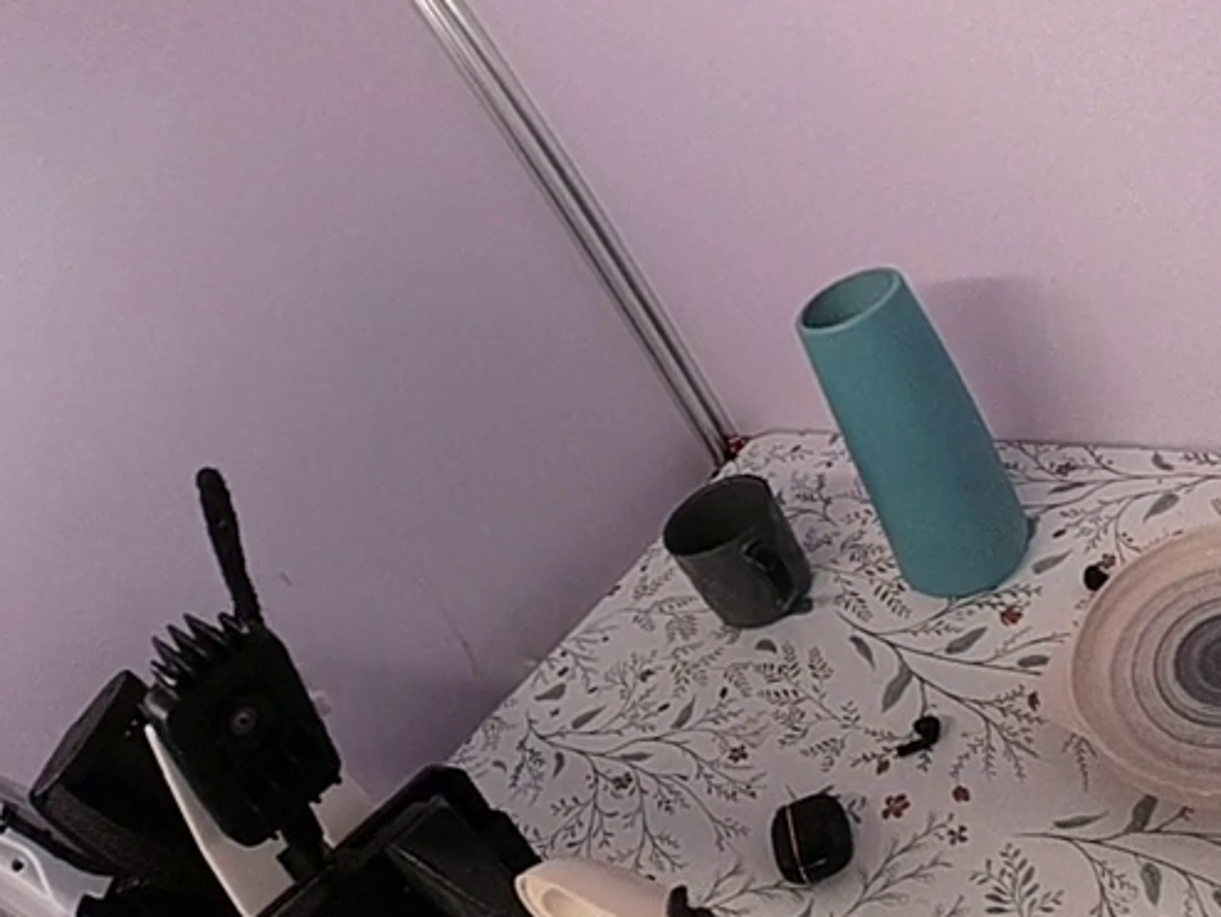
Is the dark mug too wide to fit between gripper fingers that open to 5 centimeters?
Options: No | Yes
Answer: Yes
When the dark mug is moved to the black earbud, is the motion up or down in the image?
Options: up | down
Answer: down
Does the black earbud need to be pushed right or left to be horizontally centred in the photo?
Options: left | right
Answer: left
